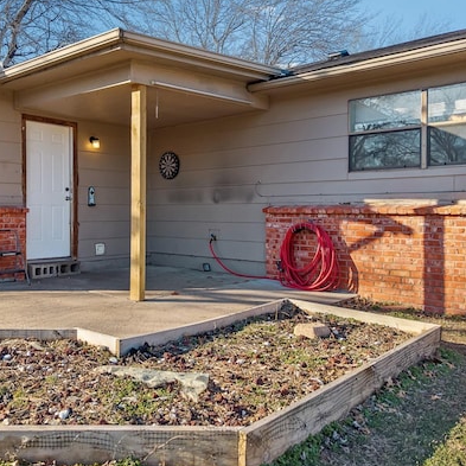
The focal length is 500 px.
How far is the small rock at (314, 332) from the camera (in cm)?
402.3
